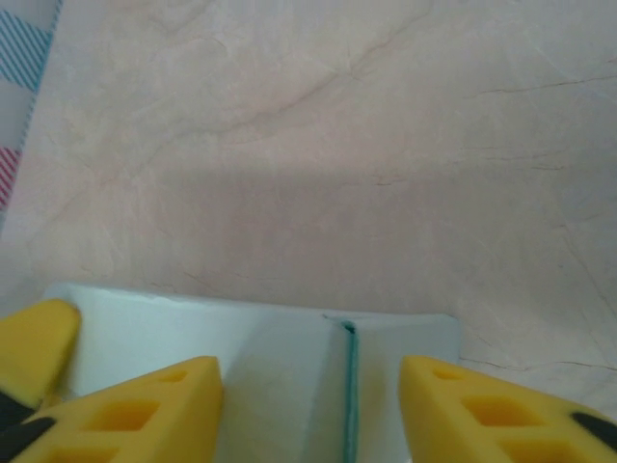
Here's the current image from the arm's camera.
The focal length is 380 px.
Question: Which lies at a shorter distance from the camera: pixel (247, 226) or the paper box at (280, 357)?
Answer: paper box at (280, 357)

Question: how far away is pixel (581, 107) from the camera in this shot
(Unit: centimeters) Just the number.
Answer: 15.2

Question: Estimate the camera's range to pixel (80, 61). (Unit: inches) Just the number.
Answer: 17.0

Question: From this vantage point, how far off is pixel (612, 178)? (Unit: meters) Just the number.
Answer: 0.143

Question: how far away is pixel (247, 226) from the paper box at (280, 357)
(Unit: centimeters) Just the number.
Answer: 16.1

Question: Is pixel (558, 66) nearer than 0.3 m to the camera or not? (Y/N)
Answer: Y

